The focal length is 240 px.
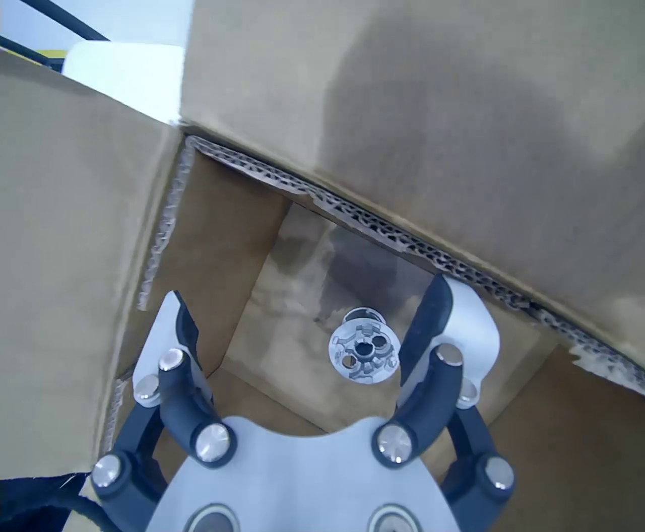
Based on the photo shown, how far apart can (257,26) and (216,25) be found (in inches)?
0.60

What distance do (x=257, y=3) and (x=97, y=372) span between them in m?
0.18

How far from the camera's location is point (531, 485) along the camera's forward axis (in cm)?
17.1

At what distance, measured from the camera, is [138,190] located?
0.10 meters

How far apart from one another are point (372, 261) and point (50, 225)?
217 mm

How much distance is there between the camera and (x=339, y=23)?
6.1 cm

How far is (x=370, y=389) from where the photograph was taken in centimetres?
25.8

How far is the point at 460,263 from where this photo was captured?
81mm

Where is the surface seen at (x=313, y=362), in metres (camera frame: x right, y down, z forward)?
(-0.001, 0.110, 0.267)

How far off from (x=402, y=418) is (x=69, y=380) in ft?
0.52

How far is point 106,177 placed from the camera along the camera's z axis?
3.55 inches

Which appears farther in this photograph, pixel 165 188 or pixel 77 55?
pixel 77 55

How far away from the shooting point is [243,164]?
97 mm

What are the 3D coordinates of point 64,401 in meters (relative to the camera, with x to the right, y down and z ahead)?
(-0.133, 0.073, 0.120)

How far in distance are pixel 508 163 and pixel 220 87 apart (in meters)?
0.09

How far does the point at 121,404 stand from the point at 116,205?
126mm

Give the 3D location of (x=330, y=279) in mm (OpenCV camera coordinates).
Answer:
(16, 18, 248)

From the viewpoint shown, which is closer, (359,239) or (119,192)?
(119,192)

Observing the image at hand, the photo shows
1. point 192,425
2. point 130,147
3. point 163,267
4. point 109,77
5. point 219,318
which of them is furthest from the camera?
point 109,77

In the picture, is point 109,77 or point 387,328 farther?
point 109,77

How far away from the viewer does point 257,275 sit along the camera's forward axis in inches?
10.07

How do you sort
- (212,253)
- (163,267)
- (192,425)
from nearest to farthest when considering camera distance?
(192,425) < (163,267) < (212,253)

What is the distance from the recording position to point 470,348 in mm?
80
